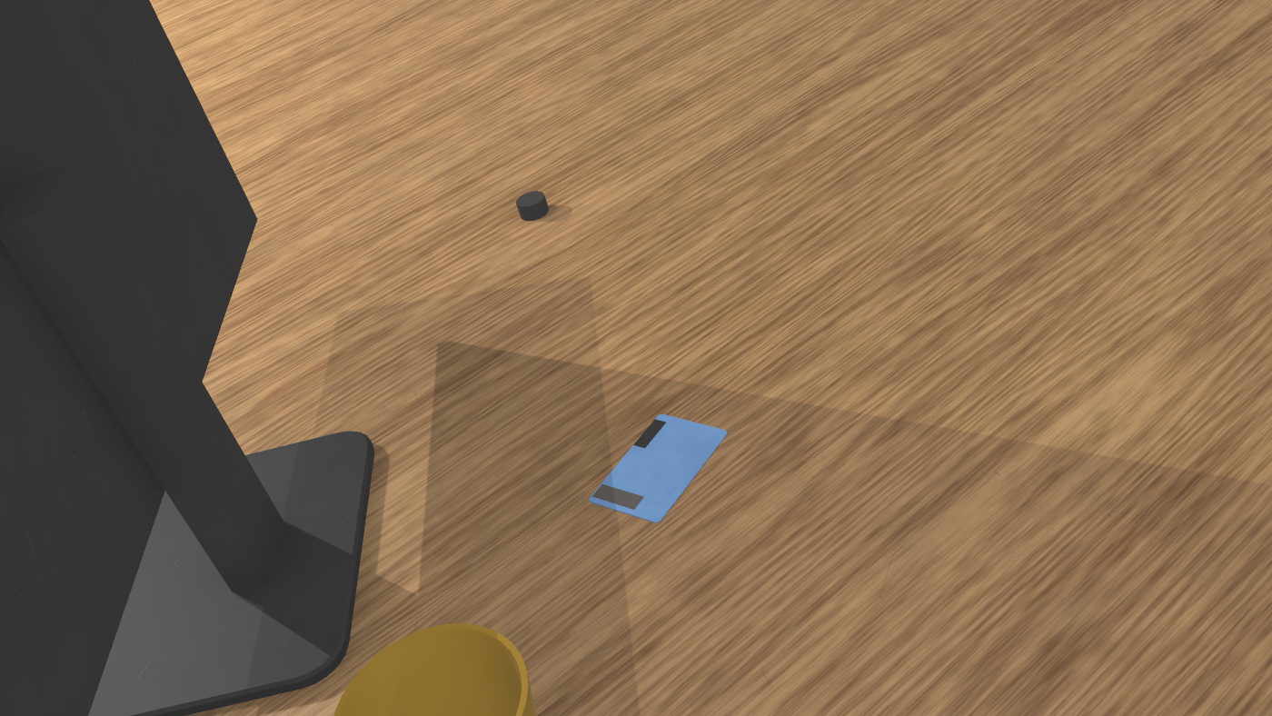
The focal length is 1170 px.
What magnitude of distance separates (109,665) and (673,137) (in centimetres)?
65.4

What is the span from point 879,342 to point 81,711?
0.52 m

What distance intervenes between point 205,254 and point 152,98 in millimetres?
110

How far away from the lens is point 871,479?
0.69 m

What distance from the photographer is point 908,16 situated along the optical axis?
118.4cm

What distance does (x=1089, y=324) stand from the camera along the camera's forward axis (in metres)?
0.75

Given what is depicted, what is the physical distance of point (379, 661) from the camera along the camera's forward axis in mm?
550

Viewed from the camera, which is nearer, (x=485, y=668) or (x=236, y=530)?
(x=485, y=668)

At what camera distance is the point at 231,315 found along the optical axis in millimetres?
1022

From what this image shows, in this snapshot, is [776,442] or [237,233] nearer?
[776,442]

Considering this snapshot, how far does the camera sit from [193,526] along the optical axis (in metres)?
0.69

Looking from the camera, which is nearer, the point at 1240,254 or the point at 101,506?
the point at 101,506

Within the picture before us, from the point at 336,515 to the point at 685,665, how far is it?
0.27 meters

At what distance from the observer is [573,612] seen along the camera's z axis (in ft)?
2.18

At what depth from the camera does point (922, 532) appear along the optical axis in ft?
2.13

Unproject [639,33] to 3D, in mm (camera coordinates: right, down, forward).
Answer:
(4, -363, 1313)

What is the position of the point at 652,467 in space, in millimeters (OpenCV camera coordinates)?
(11, 69, 742)
